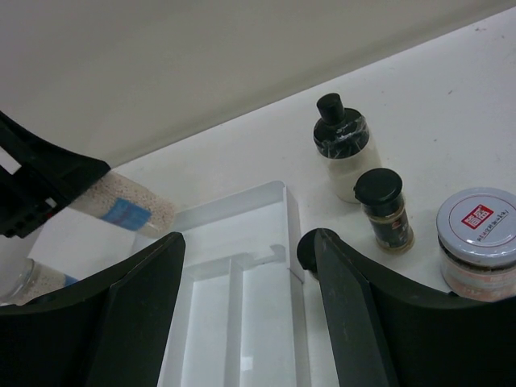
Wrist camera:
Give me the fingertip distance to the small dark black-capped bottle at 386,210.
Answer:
The Euclidean distance from the gripper fingertips to the small dark black-capped bottle at 386,210 is 17.5 centimeters.
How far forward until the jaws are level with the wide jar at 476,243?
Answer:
The approach-axis offset between the TCP and the wide jar at 476,243 is 3.6 centimeters.
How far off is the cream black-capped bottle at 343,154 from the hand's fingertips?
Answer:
Measured from the fingertips, the cream black-capped bottle at 343,154 is 21.8 centimeters away.
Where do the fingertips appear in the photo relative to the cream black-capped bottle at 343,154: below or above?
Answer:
In the photo, the fingertips are below the cream black-capped bottle at 343,154.
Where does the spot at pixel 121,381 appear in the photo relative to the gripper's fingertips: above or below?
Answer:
In the photo, the spot at pixel 121,381 is below the gripper's fingertips.
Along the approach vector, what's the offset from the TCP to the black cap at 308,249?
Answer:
Along the tool axis, the black cap at 308,249 sits beyond the tool tip by 6.0 centimeters.
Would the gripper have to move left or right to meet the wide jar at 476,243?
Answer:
Measured against the claw, the wide jar at 476,243 lies right.
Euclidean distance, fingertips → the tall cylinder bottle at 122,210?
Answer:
Measured at the fingertips, my distance to the tall cylinder bottle at 122,210 is 27.1 centimeters.
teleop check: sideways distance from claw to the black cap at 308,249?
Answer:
The TCP must translate sideways to align with the black cap at 308,249, by 4.7 centimeters right.
